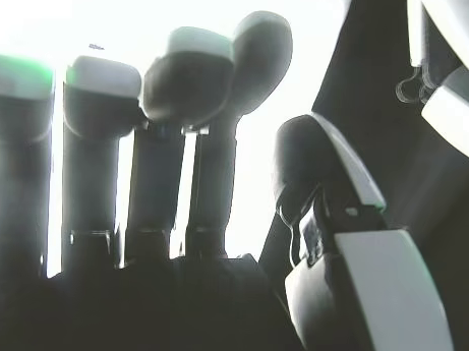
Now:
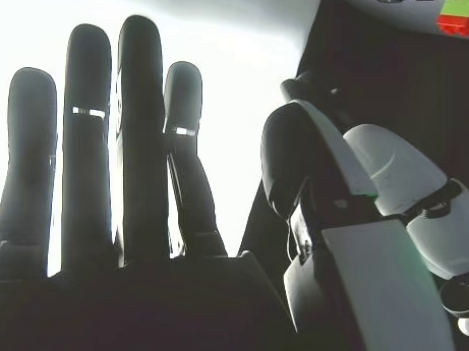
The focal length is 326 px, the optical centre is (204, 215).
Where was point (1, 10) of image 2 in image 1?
out of view
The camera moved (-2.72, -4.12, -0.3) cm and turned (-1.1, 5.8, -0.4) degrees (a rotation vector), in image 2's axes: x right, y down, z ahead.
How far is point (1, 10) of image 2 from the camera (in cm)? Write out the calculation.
Match in image 1: out of view, so can't triangulate
Depth ≈ 27.4 cm
